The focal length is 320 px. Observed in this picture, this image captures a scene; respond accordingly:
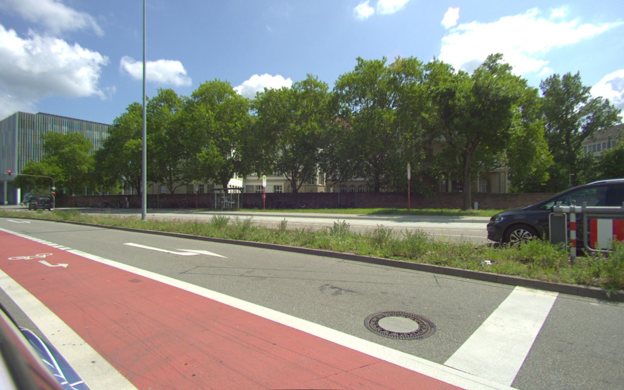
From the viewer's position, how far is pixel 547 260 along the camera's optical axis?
5720 mm

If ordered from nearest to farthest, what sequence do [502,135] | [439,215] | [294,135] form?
[439,215] < [502,135] < [294,135]

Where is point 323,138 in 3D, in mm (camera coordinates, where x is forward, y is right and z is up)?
(38564, 1904, 6345)

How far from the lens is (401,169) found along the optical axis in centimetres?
3806

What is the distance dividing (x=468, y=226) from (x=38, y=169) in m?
76.8

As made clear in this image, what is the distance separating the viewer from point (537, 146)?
36825mm

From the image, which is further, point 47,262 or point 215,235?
point 215,235

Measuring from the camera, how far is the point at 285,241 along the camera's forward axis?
8.80 m

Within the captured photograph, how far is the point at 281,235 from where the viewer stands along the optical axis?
31.5 feet

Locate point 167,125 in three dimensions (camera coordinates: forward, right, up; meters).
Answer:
(52.09, -22.49, 10.73)

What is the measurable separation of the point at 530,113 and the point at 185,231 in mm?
41394

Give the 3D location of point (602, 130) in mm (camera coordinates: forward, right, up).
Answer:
(50865, 46297, 9611)

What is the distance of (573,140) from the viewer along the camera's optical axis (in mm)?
54655

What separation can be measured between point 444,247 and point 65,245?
37.1ft

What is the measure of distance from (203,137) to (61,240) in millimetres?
32209

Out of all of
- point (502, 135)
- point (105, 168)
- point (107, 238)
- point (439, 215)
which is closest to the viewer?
point (107, 238)

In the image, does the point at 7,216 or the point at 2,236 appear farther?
the point at 7,216

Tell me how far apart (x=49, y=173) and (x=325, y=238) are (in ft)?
239

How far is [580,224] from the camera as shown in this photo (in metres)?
5.80

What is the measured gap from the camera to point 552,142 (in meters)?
65.9

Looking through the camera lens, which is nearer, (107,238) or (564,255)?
(564,255)

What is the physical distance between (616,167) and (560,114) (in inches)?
427

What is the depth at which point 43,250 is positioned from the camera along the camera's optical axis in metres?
9.38
